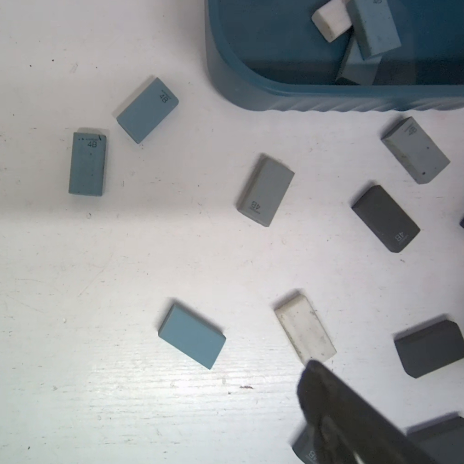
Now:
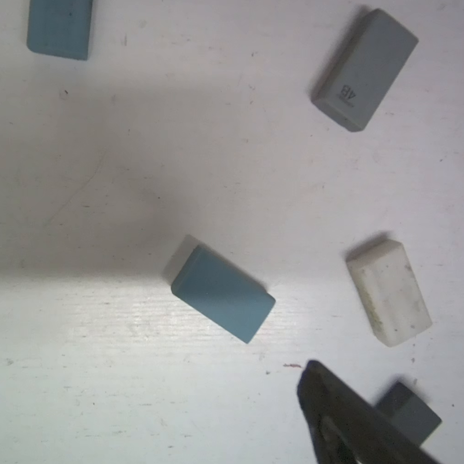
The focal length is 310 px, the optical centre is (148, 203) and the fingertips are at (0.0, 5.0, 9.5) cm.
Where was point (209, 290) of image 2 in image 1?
[182, 333]
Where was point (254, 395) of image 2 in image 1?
[222, 411]
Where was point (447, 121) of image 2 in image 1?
[327, 216]
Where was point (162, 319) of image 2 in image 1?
[153, 355]
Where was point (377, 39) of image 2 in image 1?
[268, 174]
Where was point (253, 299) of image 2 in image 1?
[212, 338]
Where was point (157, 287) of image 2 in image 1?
[149, 333]
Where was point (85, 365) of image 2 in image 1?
[103, 390]
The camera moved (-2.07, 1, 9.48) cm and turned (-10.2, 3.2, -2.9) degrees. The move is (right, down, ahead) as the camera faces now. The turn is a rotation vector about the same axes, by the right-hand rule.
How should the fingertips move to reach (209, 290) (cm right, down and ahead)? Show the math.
Same point in image 1: (182, 333)
Lens distortion: small
Without the rotation = (182, 333) rotated by (10.2, -3.2, 2.9) degrees = (158, 273)
Shift in x = 158 - 209 = -51 px
Pixels from centre = 158 - 148 = 10 px
Depth = (focal length × move right - pixels from centre × move ahead) / shift = (310 × (-2.07) - 10 × 9.48) / (-51) = (-641.7 - 94.8) / (-51) = -736.5 / (-51) = 14.4 cm
Right of the camera ≈ 2.8 cm
Down from the camera ≈ 3.8 cm
Offset = (right, down, depth) - fingertips = (2.8, 3.8, 14.4) - (0.0, 5.0, 9.5) = (2.8, -1.2, 4.9) cm
Is that point where the fingertips would close? no
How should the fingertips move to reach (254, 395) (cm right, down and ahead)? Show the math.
Same point in image 1: (222, 411)
Lens distortion: small
Without the rotation = (222, 411) rotated by (10.2, -3.2, 2.9) degrees = (190, 340)
Shift in x = 190 - 254 = -64 px
Pixels from centre = 190 - 148 = 42 px
Depth = (focal length × move right - pixels from centre × move ahead) / shift = (310 × (-2.07) - 42 × 9.48) / (-64) = (-641.7 - 398.16) / (-64) = -1039.86 / (-64) = 16.2 cm
Right of the camera ≈ 5.6 cm
Down from the camera ≈ 9.4 cm
Offset = (right, down, depth) - fingertips = (5.6, 9.4, 16.2) - (0.0, 5.0, 9.5) = (5.6, 4.4, 6.7) cm
Is that point where the fingertips would close? no
